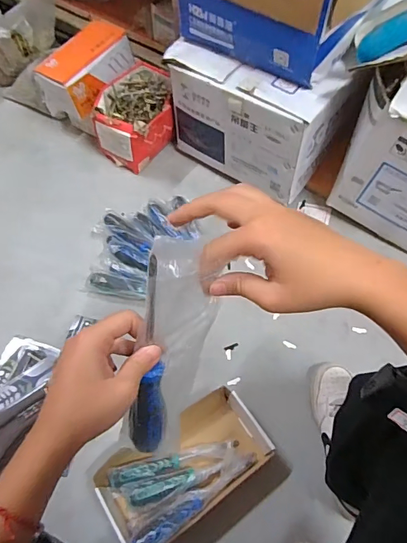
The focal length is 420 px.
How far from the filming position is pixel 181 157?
96.4 centimetres

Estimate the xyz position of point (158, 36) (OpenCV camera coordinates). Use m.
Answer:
(-0.100, -0.511, 0.950)

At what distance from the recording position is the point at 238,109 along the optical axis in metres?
0.76

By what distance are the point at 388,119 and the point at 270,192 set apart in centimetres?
26.2

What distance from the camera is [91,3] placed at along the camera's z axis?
1.02 meters

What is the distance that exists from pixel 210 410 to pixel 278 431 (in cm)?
12.0

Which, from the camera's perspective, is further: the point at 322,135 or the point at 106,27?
the point at 106,27

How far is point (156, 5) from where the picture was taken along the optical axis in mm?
910

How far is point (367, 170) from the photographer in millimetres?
753

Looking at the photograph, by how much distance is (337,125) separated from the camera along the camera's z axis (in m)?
0.82

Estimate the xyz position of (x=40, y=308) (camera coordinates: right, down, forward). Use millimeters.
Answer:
(-316, 74, 803)

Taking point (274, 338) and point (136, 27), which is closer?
point (274, 338)

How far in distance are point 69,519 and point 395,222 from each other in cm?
75.9

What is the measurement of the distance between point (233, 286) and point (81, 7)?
1.02 meters

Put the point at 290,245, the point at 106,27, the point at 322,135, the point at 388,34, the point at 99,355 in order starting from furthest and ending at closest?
the point at 106,27 → the point at 322,135 → the point at 388,34 → the point at 99,355 → the point at 290,245

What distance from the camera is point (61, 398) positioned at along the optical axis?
270 mm

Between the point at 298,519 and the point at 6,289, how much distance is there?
0.66m

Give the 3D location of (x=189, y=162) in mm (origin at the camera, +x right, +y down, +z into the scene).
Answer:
(-32, -241, 958)

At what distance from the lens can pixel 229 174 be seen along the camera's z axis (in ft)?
3.01

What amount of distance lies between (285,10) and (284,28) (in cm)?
3.4

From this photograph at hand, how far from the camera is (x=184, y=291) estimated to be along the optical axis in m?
0.30

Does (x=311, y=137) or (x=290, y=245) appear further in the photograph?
(x=311, y=137)

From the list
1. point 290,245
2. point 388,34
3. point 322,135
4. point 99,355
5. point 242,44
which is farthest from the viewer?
point 322,135
